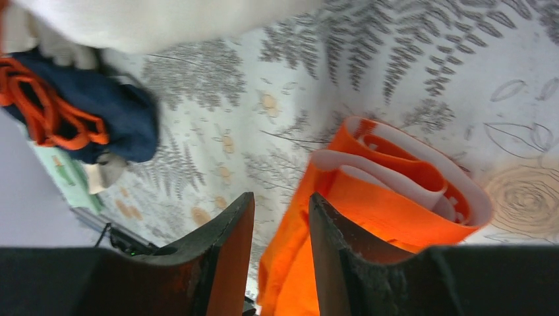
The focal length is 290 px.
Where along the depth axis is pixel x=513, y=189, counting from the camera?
The distance from the camera to pixel x=513, y=189 is 13.8 centimetres.
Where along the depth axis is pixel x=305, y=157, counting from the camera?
The distance from the camera to pixel x=305, y=157 is 20.1 centimetres.
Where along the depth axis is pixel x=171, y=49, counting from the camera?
The distance from the camera to pixel x=171, y=49 is 21.9 centimetres.
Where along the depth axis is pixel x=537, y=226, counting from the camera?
The distance from the camera to pixel x=537, y=226 is 14.1 centimetres.
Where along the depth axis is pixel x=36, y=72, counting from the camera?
The distance from the camera to pixel x=36, y=72 is 27.3 centimetres.
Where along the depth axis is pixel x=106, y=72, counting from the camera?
The distance from the camera to pixel x=106, y=72 is 28.5 centimetres.
